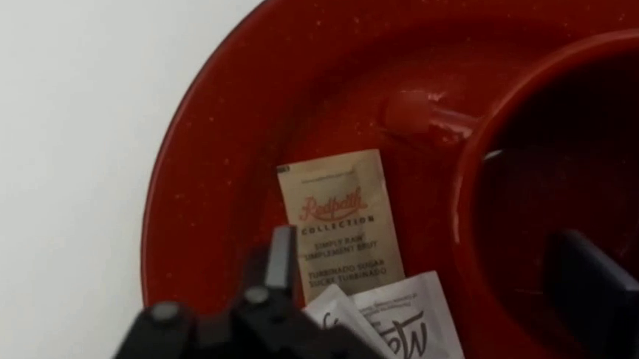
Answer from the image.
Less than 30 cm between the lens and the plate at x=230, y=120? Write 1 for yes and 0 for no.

1

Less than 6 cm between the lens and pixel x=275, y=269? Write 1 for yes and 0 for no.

0

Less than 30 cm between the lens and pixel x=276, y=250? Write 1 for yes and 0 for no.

1

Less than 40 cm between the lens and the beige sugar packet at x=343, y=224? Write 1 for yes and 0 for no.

1

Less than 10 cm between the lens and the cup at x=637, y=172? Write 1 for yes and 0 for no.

0

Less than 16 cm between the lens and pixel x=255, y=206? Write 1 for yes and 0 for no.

0

